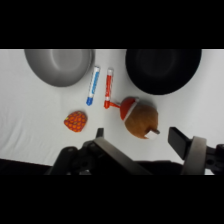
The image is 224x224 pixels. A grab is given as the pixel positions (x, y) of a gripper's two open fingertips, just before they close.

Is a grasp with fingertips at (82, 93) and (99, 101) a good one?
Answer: Yes

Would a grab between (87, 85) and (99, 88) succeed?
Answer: No

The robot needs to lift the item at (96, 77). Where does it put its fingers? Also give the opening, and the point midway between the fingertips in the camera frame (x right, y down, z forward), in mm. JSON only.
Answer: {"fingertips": [[87, 89], [97, 93]], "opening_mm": 34, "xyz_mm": [-65, -70, 394]}

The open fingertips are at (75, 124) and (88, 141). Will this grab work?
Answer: No

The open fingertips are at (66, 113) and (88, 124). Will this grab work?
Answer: Yes

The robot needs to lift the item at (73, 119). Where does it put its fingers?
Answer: [[67, 111], [87, 128]]

